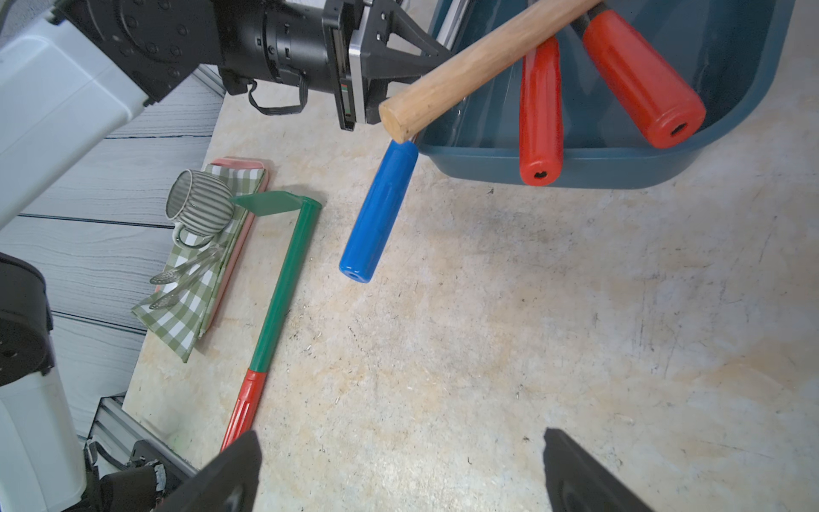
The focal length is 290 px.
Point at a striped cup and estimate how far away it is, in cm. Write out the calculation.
Position in the image: (197, 207)
Opposite edges: (166, 204), (231, 217)
Apparent size = sqrt((231 - 166)^2 + (217 - 204)^2) = 66 px
True size ≈ 11.2 cm
Distance = focal length * true size / apparent size = 290 * 11.2 / 66 = 49.2 cm
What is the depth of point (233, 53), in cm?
23.5
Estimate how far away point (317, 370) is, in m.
0.35
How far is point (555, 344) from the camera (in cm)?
23.5
